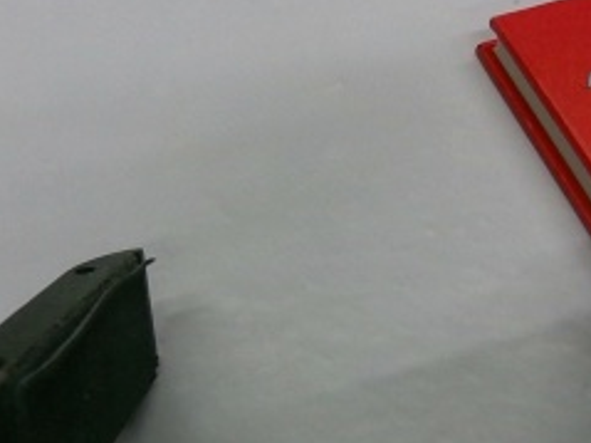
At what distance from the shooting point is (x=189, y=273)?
0.109 m

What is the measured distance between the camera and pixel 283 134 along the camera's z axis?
12.2 cm

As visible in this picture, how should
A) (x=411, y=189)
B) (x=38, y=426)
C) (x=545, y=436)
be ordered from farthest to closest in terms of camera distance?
(x=411, y=189) > (x=545, y=436) > (x=38, y=426)

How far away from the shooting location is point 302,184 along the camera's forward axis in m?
0.116

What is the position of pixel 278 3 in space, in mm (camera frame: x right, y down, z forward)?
(-4, -56, 140)

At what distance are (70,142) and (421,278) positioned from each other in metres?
0.083

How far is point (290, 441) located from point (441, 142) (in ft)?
0.229

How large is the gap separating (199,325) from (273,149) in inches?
1.63

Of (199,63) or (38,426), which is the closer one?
(38,426)

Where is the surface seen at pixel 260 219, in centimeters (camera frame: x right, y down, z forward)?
(-0.7, 0.0, 11.3)

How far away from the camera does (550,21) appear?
11.6 centimetres

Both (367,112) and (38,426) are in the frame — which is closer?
(38,426)

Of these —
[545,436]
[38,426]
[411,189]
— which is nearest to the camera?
[38,426]

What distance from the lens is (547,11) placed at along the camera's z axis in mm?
118

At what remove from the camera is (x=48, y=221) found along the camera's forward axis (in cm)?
11.6

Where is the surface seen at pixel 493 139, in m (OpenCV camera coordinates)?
(0.044, -0.018, 0.117)

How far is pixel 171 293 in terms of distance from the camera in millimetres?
107

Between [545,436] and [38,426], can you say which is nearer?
[38,426]

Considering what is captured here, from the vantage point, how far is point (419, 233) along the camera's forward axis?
108mm

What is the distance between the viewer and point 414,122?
0.397ft

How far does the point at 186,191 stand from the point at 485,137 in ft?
0.220

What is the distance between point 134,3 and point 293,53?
0.147ft

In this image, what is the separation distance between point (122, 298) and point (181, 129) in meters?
0.055
